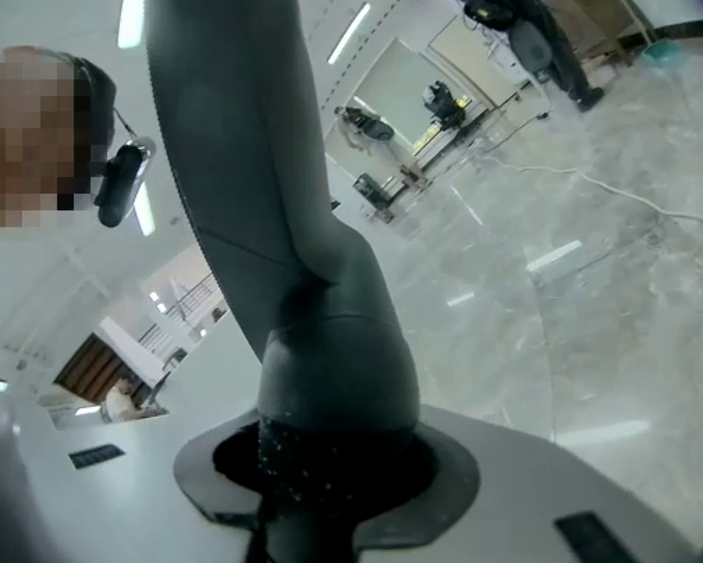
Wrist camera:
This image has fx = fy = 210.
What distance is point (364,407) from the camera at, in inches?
2.8
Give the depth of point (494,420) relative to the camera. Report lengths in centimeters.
34.0
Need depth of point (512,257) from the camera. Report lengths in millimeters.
623
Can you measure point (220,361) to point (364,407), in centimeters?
69.4
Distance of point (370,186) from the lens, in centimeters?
503.8
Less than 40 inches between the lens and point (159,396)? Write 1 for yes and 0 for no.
1
